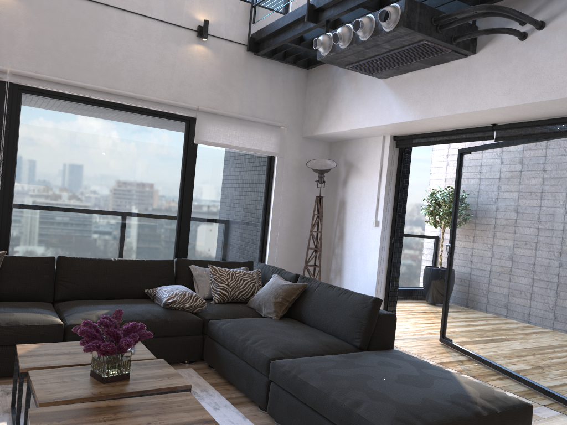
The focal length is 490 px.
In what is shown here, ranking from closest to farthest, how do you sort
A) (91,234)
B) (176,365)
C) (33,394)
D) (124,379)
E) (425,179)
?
(33,394) < (124,379) < (176,365) < (91,234) < (425,179)

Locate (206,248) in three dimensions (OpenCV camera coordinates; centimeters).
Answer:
(-79, 30, 506)

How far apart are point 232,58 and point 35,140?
2.03 meters

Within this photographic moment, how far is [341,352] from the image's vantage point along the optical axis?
3.16m

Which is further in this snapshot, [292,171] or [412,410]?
[292,171]

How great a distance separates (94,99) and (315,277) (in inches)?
113

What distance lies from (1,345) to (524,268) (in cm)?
394

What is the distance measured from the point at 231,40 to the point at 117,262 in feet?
8.14

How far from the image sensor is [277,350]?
299 centimetres

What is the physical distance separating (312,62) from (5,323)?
3.84m

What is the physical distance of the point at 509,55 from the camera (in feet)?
10.9

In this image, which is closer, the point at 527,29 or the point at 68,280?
the point at 527,29

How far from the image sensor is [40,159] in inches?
166

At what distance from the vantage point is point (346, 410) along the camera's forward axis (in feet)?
7.35

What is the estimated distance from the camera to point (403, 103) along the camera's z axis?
13.6 feet

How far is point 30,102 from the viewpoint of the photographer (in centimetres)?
416

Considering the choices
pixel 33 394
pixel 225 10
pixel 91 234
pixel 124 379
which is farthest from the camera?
pixel 225 10

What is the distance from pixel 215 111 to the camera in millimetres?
4875

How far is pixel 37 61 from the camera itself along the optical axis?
4089 mm

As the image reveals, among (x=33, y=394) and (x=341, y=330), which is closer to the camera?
(x=33, y=394)

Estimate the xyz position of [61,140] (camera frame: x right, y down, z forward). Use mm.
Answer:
(-1941, -694, 4297)

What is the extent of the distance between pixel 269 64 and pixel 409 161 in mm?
1793

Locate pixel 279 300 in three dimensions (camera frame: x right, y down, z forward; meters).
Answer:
(-0.03, 0.63, 3.84)
